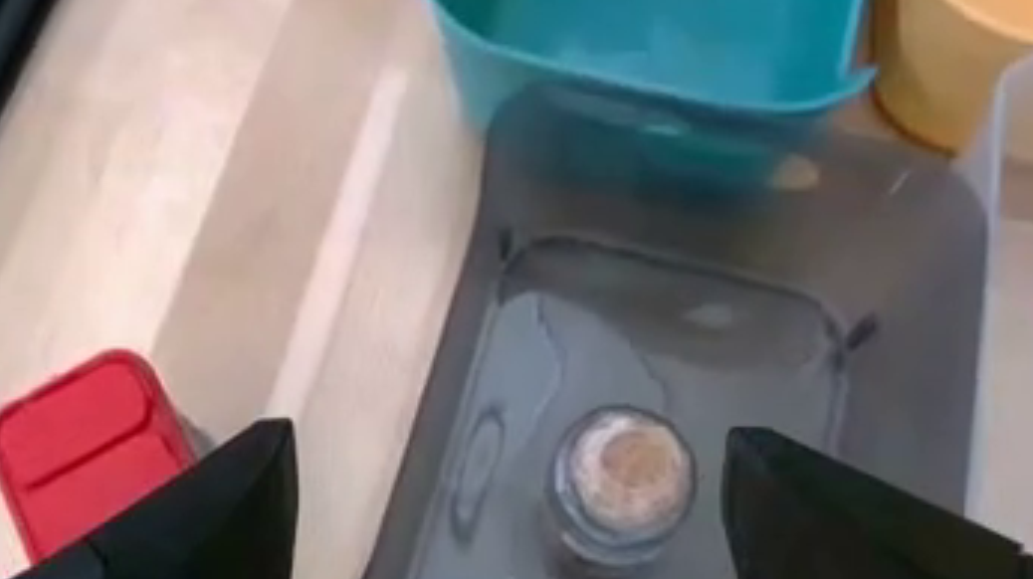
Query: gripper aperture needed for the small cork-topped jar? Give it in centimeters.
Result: Roughly 4.8 cm
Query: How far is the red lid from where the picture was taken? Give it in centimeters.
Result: Roughly 25.1 cm
